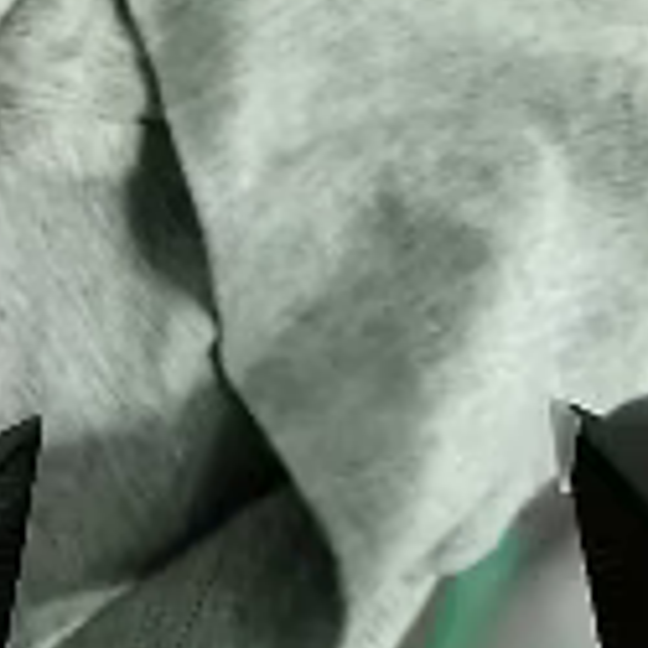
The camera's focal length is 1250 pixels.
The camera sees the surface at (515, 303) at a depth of 8 inches.
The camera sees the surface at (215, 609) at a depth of 8 inches.
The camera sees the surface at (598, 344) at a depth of 9 inches.
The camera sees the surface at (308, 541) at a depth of 8 inches.
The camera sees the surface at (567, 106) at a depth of 9 inches.
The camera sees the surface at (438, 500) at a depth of 8 inches.
